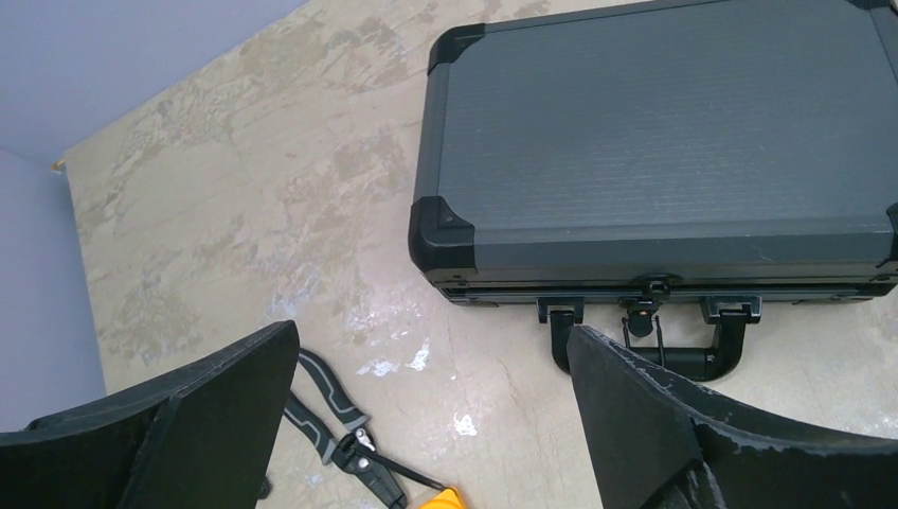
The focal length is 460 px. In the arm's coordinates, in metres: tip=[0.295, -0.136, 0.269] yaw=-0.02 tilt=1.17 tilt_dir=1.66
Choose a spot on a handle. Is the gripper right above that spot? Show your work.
Handle: at (351, 416)
Where the gripper would land: (517, 377)
Offset right in the image ≈ -0.146 m
Offset up in the image ≈ -0.033 m
Image right, in the arm's axes = (cos(yaw), sin(yaw)) = (cos(-0.02), sin(-0.02)) = (1.000, -0.020)
Image up, in the arm's axes = (-sin(yaw), cos(yaw)) = (0.020, 1.000)
Move = offset right × image right + offset up × image up = -0.146 × (1.000, -0.020) + (-0.033) × (0.020, 1.000) = (-0.147, -0.030) m
Goal = tip + move = (0.295, -0.136) + (-0.147, -0.030) = (0.148, -0.166) m
Distance to move = √((-0.147)² + (-0.030)²) = 0.150 m
Lined up (within 0.02 m)? 0.150 ≥ 0.02, so no
